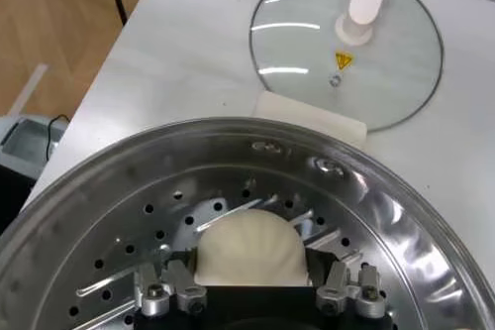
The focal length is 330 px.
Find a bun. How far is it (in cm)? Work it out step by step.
Location: (250, 251)
Edges: (197, 247), (304, 247)
Apparent span = 304 - 197 = 107 px
Physical span: about 8.0 cm
Depth = focal length * physical span / apparent span = 330 * 8.0 / 107 = 24.7 cm
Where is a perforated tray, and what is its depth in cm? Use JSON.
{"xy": [114, 282], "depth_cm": 23.9}
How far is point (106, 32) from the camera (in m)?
1.39
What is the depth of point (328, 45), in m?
0.47
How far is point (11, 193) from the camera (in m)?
0.82
